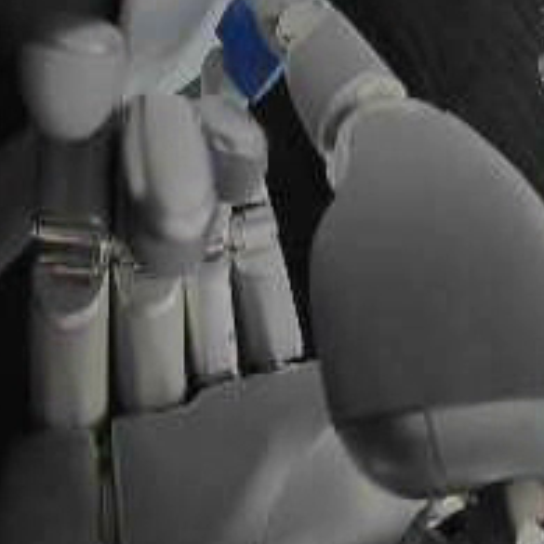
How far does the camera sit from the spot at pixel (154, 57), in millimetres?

I'd say 116 millimetres.

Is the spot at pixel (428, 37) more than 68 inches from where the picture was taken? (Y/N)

N

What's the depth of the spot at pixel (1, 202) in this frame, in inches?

Close to 4.6 inches.

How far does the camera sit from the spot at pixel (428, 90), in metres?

Roughly 0.922 metres from the viewpoint.

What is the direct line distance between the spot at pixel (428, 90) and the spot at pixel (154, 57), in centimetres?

Around 99.3 centimetres.

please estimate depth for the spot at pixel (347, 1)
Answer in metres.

It's roughly 0.822 metres from the lens.

